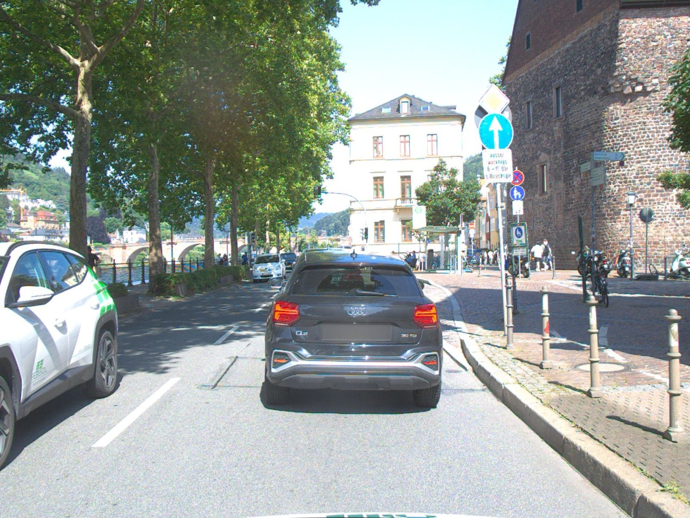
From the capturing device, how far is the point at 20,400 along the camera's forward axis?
5455 mm

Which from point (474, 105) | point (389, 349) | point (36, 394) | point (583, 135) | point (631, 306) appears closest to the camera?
point (36, 394)

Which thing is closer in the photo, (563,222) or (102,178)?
(102,178)

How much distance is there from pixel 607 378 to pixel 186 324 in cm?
1030

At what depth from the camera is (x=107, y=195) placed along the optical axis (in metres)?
40.3

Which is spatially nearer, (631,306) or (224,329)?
(224,329)

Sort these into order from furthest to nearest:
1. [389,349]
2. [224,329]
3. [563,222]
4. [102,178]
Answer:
[563,222], [102,178], [224,329], [389,349]

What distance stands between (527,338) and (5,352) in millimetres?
7455

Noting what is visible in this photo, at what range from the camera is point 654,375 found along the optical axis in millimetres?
7243

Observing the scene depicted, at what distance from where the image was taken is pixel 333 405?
6.31 m

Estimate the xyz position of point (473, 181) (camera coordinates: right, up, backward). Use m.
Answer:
(8.19, 4.74, -44.32)

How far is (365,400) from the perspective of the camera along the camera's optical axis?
686cm

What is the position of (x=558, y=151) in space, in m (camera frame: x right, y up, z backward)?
(14.23, 6.85, -46.44)

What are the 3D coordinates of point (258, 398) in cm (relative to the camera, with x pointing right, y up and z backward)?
(-81, -125, -657)

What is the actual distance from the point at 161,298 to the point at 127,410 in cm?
1912

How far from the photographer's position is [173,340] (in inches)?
493

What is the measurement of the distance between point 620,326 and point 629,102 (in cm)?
3139

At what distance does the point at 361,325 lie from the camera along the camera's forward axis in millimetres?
6359

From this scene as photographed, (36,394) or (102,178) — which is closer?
(36,394)

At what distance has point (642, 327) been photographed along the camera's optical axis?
37.3ft

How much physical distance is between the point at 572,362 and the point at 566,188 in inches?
1542

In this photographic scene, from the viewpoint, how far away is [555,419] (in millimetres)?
5968

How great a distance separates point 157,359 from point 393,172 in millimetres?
59845
